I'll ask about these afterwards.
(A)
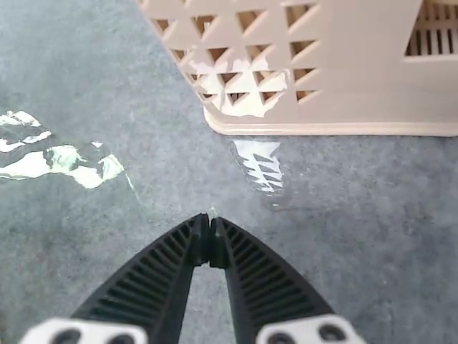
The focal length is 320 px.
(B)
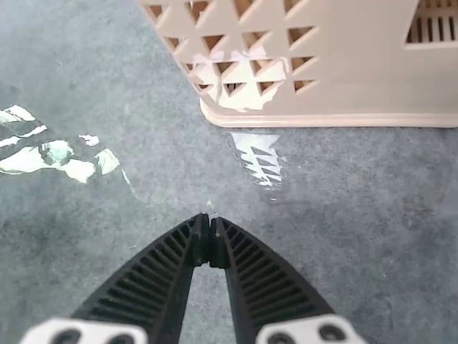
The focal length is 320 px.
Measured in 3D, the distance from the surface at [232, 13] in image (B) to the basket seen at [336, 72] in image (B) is 4.9cm.
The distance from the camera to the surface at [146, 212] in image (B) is 18.2cm.
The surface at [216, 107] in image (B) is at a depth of 17.3cm.
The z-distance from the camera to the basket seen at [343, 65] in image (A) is 12.3cm.
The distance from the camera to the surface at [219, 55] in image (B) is 13.0cm.
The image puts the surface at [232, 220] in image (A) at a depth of 17.3cm.
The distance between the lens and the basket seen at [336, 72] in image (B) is 13.1cm.
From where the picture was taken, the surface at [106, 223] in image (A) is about 19.0cm away.
